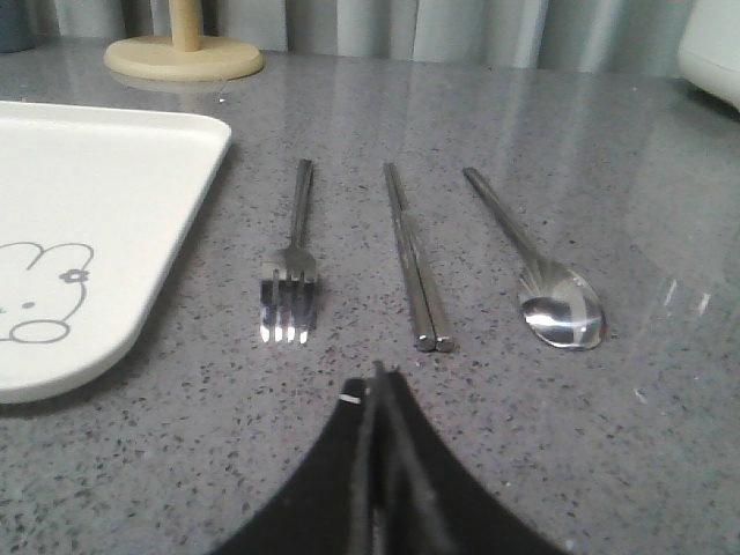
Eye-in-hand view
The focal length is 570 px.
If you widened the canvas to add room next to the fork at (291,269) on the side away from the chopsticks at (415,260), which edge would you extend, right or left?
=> left
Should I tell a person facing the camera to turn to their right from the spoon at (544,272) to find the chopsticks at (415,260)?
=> yes
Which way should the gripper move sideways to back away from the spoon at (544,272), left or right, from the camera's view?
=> left
